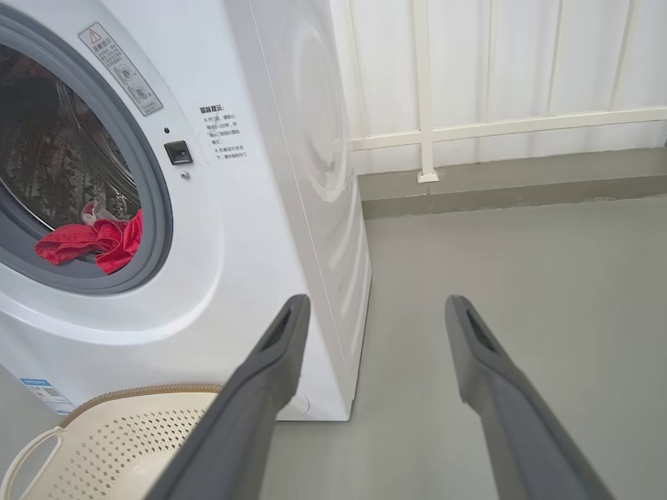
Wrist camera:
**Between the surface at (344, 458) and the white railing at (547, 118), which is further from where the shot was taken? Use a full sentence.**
Measured from the camera, the farther of the white railing at (547, 118) and the surface at (344, 458) is the white railing at (547, 118).

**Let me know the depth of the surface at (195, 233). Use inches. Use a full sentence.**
From the look of it, the surface at (195, 233) is 16.3 in from the camera.

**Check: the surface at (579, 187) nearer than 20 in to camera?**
no

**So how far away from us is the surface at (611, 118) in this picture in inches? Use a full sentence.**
In this image, the depth of the surface at (611, 118) is roughly 41.9 in.

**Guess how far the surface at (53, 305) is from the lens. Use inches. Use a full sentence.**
Measured from the camera, the surface at (53, 305) is 20.8 in away.

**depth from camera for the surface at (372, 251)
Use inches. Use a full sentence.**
The estimated depth of the surface at (372, 251) from the camera is 41.1 in.

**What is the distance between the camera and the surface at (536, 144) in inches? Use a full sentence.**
The estimated depth of the surface at (536, 144) from the camera is 49.0 in.

